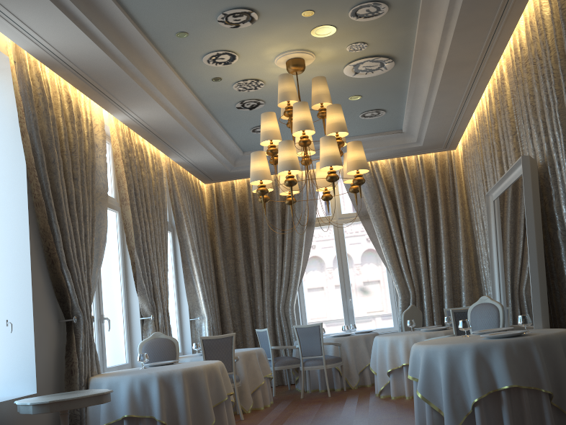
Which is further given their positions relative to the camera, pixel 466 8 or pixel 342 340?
pixel 342 340

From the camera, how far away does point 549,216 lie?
686 centimetres

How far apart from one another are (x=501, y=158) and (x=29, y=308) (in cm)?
638

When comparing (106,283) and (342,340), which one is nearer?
(106,283)

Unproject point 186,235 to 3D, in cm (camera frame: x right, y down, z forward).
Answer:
(-167, 39, 1104)

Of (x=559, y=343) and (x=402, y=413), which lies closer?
(x=559, y=343)

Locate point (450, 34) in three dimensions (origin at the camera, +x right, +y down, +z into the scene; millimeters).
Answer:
(1846, -1964, 7058)

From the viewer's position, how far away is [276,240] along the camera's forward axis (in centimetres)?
1242

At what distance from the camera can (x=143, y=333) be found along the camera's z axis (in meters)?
8.90

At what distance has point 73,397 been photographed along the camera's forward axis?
17.0 ft

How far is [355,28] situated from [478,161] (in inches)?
171

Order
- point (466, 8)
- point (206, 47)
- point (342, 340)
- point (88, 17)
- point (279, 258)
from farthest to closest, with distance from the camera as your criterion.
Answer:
point (279, 258) > point (342, 340) > point (206, 47) > point (466, 8) > point (88, 17)

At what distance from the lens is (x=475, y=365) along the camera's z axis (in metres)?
5.40

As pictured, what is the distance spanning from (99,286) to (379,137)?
5761 mm

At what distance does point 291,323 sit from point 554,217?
20.8 ft

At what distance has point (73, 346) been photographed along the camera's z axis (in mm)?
6580

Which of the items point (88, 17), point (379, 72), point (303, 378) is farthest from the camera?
point (303, 378)

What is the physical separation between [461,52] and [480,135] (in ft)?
9.33

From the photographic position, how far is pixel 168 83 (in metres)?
8.01

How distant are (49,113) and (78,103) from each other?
36.2 inches

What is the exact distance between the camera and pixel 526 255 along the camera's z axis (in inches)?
274

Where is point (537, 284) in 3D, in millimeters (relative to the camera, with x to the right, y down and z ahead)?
(2585, 728, 6451)

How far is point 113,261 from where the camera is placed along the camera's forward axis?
9.14m
